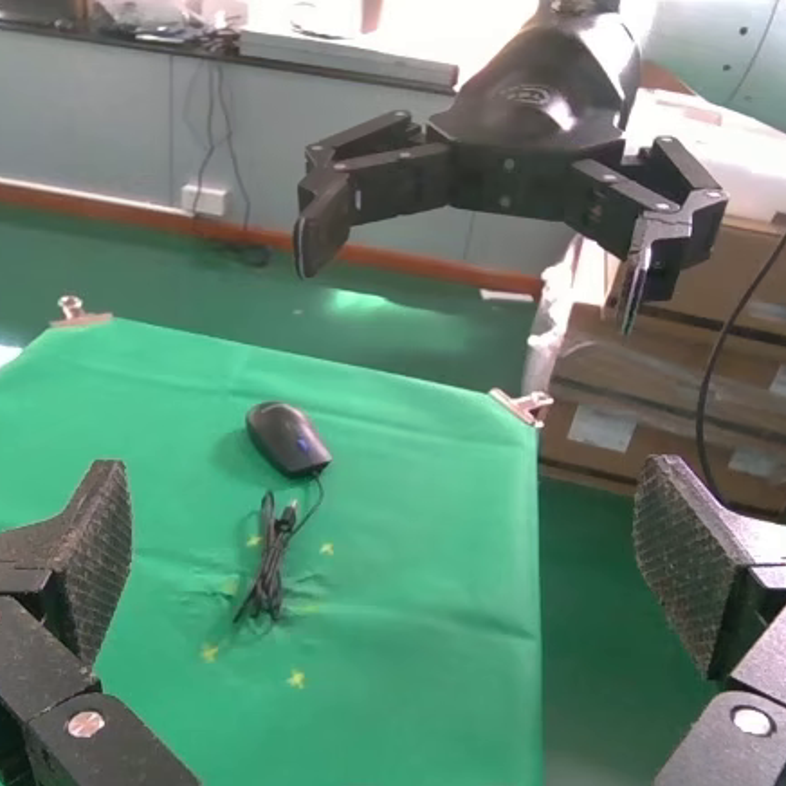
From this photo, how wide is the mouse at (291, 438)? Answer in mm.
59
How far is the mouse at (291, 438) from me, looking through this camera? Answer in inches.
30.0
